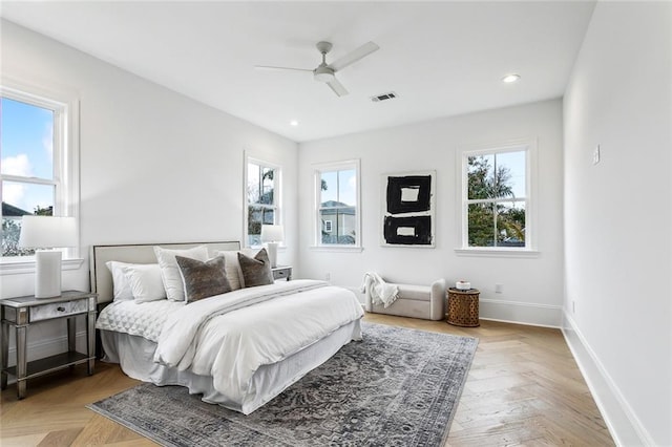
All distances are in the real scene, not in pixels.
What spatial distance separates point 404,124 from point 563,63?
2222 mm

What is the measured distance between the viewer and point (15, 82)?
2.77 m

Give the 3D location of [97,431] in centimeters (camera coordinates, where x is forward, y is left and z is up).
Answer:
(209, 143, -125)

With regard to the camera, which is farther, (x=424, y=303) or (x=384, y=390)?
(x=424, y=303)

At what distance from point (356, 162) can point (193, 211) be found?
264cm

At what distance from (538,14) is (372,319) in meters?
3.71

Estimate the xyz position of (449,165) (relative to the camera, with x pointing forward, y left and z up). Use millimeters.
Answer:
(4949, -1618, 828)

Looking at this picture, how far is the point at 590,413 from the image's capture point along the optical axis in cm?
229

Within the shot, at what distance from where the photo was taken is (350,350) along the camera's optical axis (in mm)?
3457

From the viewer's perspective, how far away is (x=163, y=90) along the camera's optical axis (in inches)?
154

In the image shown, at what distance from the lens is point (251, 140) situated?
205 inches

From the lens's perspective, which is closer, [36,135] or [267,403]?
[267,403]

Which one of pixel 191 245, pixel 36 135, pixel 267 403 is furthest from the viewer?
pixel 191 245

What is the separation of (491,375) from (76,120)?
4270 millimetres

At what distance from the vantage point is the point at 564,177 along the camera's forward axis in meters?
4.12

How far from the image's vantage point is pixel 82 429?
2115 millimetres

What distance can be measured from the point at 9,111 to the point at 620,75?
4.39m

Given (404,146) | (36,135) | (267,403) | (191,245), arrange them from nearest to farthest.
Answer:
(267,403)
(36,135)
(191,245)
(404,146)

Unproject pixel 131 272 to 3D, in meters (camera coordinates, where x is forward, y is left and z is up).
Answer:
(3.14, 1.84, -0.44)

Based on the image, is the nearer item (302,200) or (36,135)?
(36,135)

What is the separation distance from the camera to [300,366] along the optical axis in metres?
2.78

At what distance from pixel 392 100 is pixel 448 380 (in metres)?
3.16

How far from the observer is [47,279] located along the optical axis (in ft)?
8.79
